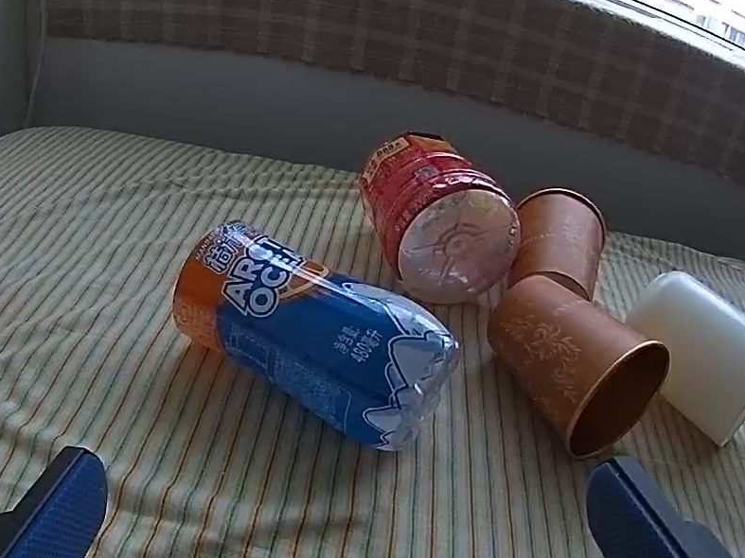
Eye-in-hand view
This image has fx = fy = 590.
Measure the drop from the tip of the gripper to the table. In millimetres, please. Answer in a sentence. The drop is 103 mm.
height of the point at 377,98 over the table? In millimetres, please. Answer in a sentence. Its height is 39 mm.
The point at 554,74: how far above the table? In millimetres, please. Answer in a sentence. It's 108 mm up.
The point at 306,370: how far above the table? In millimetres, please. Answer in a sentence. It's 37 mm up.
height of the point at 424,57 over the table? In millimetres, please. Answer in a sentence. It's 91 mm up.
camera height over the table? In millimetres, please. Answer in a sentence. The camera is at 207 mm.
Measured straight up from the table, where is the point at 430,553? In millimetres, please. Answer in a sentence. Its height is 0 mm.
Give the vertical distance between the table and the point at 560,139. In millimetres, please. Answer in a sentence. It's 42 mm up.
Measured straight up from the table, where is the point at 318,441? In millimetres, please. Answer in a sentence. Its height is 0 mm.
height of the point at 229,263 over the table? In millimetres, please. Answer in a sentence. It's 55 mm up.
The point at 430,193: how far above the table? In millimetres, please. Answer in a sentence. Its height is 72 mm.
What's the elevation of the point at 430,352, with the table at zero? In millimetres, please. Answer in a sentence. Its height is 58 mm.
